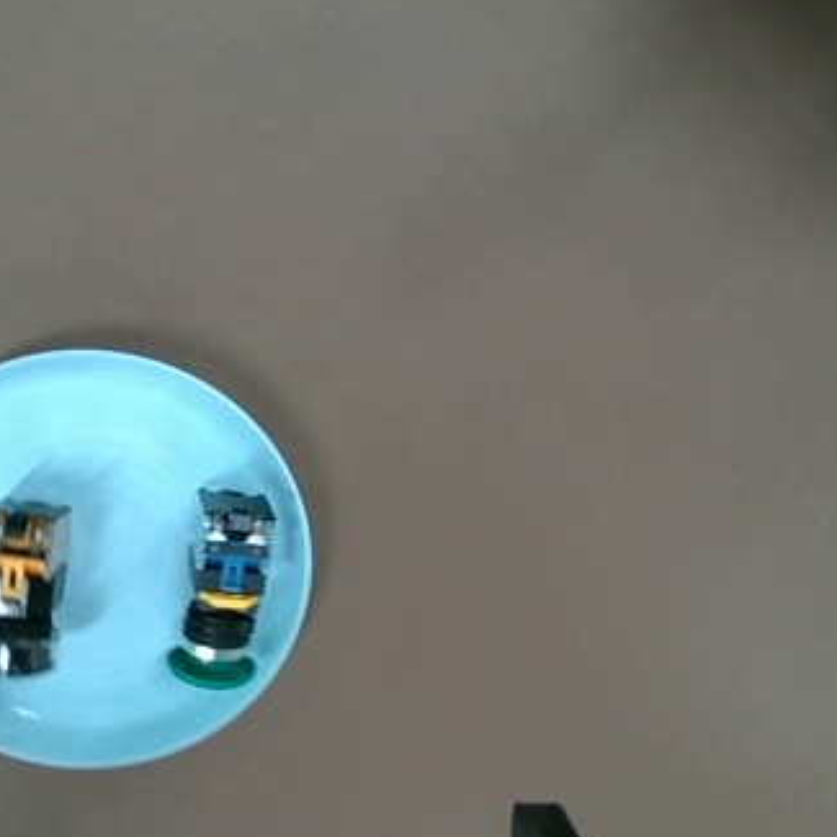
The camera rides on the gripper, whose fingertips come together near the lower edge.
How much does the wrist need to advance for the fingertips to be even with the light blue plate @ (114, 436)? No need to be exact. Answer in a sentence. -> The forward distance from the fingertips along the gripper's axis to the light blue plate @ (114, 436) is 10 inches.
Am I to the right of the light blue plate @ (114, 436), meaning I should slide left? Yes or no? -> Yes.
